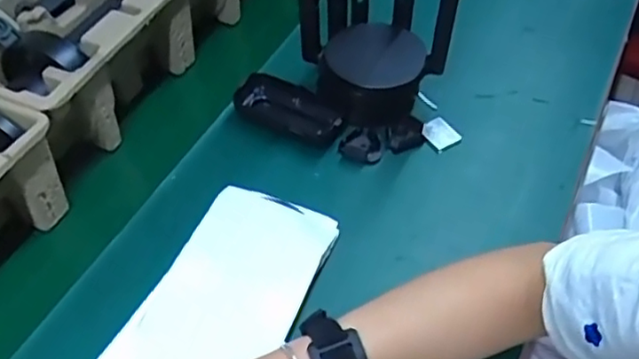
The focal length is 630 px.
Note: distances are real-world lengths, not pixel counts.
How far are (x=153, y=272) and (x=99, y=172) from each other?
132 mm

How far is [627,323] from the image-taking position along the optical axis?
31.3cm

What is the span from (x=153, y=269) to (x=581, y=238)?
14.24 inches

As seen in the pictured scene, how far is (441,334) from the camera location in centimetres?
41.5

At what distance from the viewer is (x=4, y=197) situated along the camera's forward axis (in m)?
0.553

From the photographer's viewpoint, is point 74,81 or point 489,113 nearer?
point 74,81

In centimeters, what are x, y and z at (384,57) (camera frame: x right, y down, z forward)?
(7.0, -12.9, 67.8)

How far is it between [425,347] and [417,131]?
0.836 feet

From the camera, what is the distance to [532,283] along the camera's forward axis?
16.04 inches

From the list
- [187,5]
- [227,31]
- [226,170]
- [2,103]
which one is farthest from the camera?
[227,31]

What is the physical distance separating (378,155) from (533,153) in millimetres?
163

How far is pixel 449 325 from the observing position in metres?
0.413

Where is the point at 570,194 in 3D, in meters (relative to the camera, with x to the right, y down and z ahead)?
(0.234, 0.014, 0.583)

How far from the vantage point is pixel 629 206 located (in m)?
0.818

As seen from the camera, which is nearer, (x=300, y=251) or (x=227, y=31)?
(x=300, y=251)

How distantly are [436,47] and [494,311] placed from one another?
0.284 meters

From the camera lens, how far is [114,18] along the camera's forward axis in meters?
0.595

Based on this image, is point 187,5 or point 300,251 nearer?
point 300,251

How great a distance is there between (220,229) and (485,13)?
1.368ft

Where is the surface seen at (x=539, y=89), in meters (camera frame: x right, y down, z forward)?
(0.234, -0.095, 0.670)

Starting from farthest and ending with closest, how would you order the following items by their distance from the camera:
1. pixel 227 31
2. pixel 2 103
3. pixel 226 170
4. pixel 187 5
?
pixel 227 31
pixel 187 5
pixel 226 170
pixel 2 103

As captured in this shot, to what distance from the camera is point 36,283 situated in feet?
1.846

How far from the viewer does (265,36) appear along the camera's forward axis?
79.4 cm
